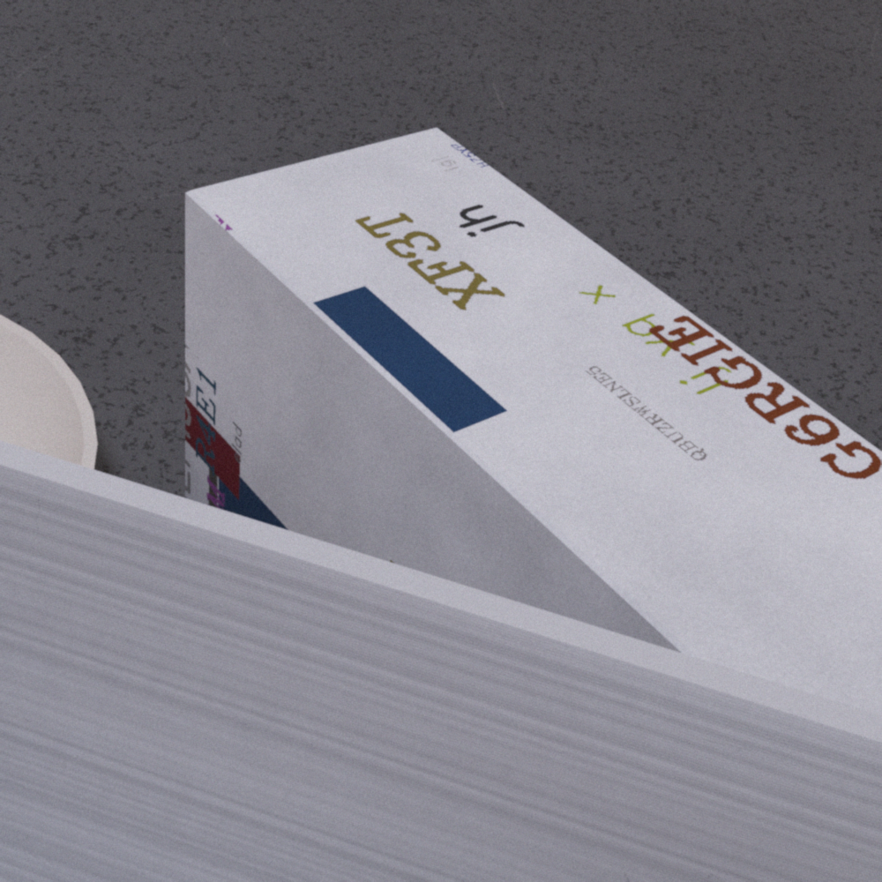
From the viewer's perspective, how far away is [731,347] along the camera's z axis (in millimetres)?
275

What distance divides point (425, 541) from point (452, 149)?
10.4 cm

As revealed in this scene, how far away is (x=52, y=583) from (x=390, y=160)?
141mm

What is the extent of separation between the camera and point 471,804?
0.698 ft

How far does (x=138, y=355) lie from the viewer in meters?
0.418

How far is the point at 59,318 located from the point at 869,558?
0.902ft

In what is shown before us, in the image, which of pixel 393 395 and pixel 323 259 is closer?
pixel 393 395

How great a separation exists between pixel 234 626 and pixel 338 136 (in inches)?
14.14

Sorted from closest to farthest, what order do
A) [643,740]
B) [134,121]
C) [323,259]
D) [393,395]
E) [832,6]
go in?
1. [643,740]
2. [393,395]
3. [323,259]
4. [134,121]
5. [832,6]

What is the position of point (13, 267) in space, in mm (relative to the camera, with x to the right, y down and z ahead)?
(-134, -54, 445)

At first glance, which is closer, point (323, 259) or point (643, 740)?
point (643, 740)

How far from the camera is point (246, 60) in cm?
57.5

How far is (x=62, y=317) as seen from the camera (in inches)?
16.85

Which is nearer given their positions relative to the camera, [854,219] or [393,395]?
[393,395]

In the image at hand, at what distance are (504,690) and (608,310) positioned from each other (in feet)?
0.349

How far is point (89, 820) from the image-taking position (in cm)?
24.9

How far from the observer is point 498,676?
19.4 centimetres

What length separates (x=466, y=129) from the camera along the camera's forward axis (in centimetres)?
55.1

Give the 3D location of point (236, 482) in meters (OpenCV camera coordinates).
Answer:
(-0.047, 0.009, 0.323)

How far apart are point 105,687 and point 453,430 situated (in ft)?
0.236

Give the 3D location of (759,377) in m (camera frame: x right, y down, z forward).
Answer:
(0.060, -0.012, 0.268)

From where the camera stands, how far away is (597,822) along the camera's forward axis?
0.676ft

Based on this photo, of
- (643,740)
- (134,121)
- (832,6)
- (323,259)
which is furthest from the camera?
(832,6)
